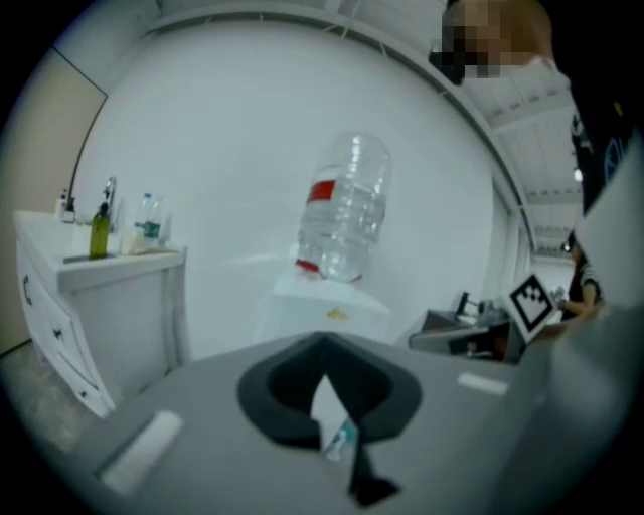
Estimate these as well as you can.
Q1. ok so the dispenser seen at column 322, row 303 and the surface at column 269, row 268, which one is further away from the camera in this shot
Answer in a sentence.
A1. Of the dispenser seen at column 322, row 303 and the surface at column 269, row 268, the more remote from the camera is the surface at column 269, row 268.

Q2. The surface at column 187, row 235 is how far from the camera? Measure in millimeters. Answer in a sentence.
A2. The distance between the lens and the surface at column 187, row 235 is 516 millimeters.

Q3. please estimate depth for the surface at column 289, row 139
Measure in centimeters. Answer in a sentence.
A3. The estimated depth of the surface at column 289, row 139 from the camera is 59.3 centimeters.

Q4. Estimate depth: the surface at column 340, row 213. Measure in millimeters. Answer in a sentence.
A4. The surface at column 340, row 213 has a depth from the camera of 390 millimeters.

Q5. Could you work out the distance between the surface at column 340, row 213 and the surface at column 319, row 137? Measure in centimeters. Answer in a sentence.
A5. Measured in 3D, the distance from the surface at column 340, row 213 to the surface at column 319, row 137 is 53.0 centimeters.

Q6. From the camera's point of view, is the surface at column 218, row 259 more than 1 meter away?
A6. No

